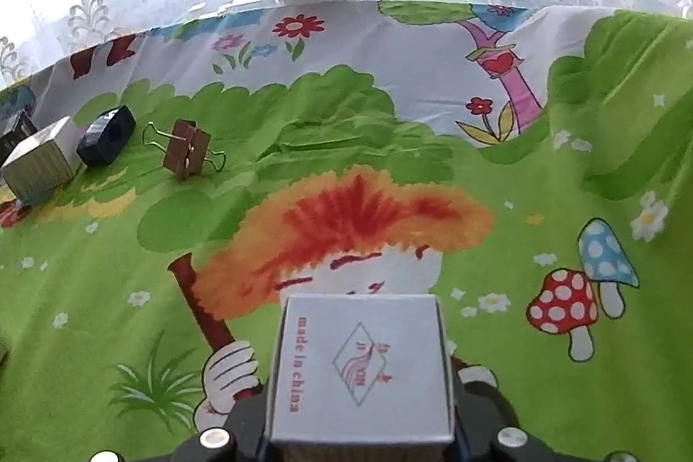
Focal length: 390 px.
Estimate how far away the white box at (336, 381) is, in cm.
9.2
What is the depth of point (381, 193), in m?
0.186
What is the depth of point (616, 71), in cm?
14.2
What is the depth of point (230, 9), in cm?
32.9
